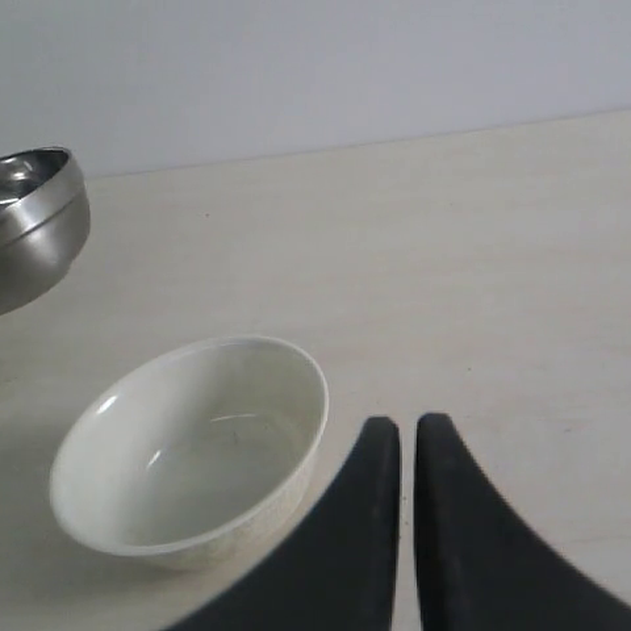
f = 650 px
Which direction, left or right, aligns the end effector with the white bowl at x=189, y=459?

Left, I think.

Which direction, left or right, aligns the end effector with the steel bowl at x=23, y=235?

Left, I think.

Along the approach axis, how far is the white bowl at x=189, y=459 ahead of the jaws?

Roughly 19.4 centimeters ahead of the tips.

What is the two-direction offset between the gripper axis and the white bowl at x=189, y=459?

You'd move 11.4 centimeters to the left and 13.4 centimeters down.

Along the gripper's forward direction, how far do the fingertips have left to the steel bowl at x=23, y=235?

About 20.4 centimeters, forward only.

